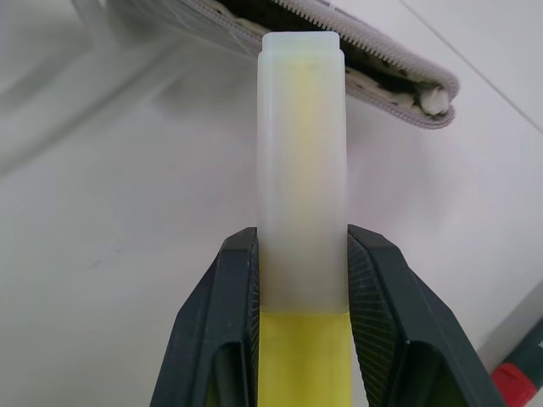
Would you say point (284, 201) lies more than 4 centimeters from where the camera is? Return JSON.
Answer: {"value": true}
depth from camera for point (339, 353)
Report lengths in cm. Return JSON.
Answer: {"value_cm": 8.6}
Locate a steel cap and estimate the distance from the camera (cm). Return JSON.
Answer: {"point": null, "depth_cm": null}
